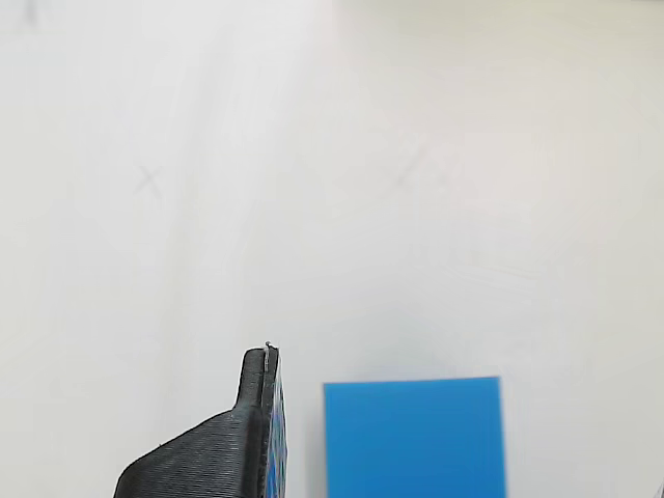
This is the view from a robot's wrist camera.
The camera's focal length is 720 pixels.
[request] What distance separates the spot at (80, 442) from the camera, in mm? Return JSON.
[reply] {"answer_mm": 241}
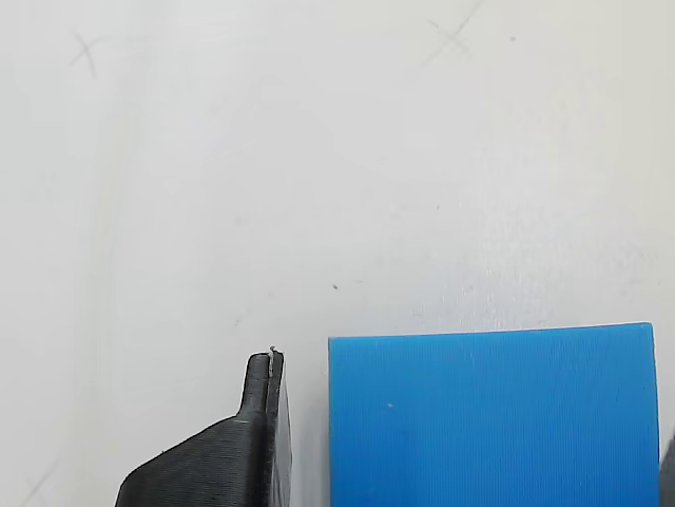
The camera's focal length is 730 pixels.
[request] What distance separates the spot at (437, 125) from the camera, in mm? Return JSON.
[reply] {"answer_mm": 164}
